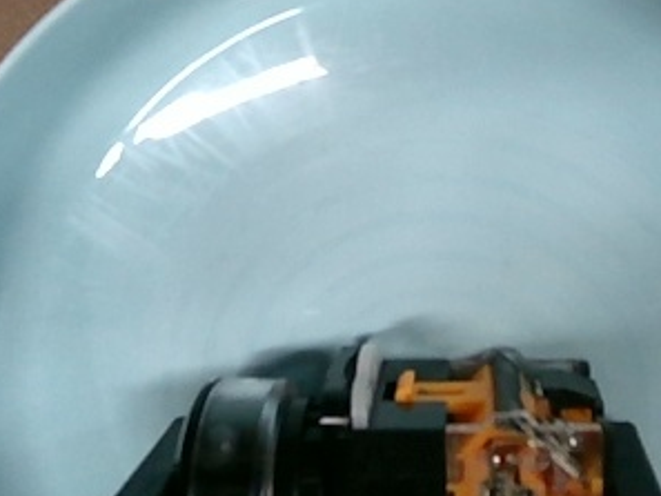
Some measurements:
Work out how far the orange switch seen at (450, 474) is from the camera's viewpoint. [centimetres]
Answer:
Its depth is about 13.1 centimetres.
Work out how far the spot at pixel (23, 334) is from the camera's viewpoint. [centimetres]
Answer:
Its depth is about 16.4 centimetres.
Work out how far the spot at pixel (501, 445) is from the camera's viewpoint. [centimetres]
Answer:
Its depth is about 12.9 centimetres.
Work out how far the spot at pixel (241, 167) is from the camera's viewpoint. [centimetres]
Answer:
Its depth is about 15.0 centimetres.
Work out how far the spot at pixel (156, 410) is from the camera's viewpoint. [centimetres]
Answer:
Its depth is about 16.5 centimetres.
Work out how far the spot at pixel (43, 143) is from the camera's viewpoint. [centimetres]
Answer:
Its depth is about 14.9 centimetres.
